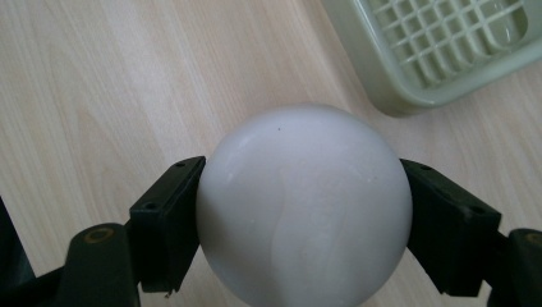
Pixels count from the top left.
Prompt: Quick check: how far is the white ball at (304, 205) from pixel (435, 90)?
a: 2.9cm
b: 9.4cm
c: 5.2cm
d: 16.8cm
Response: b

Prompt: Quick check: how far is pixel (32, 218) from pixel (27, 111)?
a: 3.6cm
b: 12.1cm
c: 2.0cm
d: 6.6cm
Response: d

Prompt: Quick check: how far is pixel (288, 85) from pixel (480, 229)?
a: 6.5cm
b: 1.9cm
c: 3.5cm
d: 11.9cm
Response: d

Prompt: Quick check: how far is pixel (528, 149) from pixel (350, 83)?
a: 50.3cm
b: 23.1cm
c: 10.6cm
Response: c

